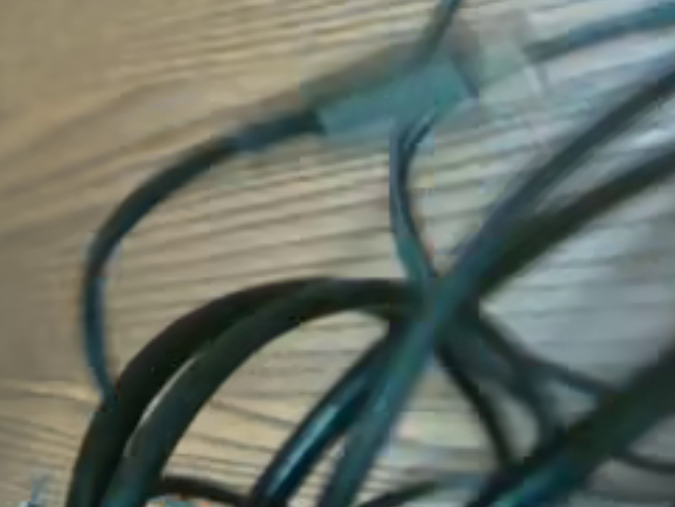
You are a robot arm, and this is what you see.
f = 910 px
Input: What's the extra depth of point column 124, row 79 beyond point column 611, row 130? (Unit: millimetres) Roughly is fine. Don't use digits.
Output: sixty-six millimetres
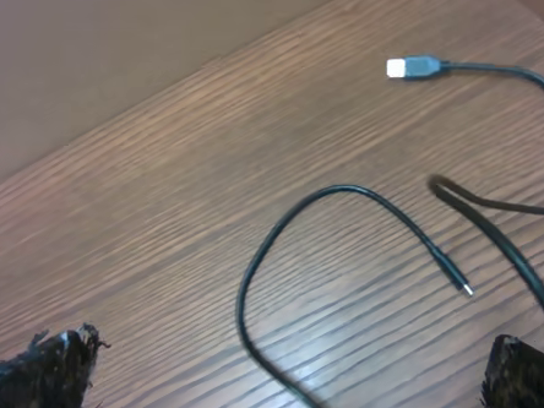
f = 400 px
Input: What's the extra depth of point column 223, row 140 beyond point column 444, row 277? (Unit: millimetres) Roughly is fine. Don't use digits.
Output: ninety-eight millimetres
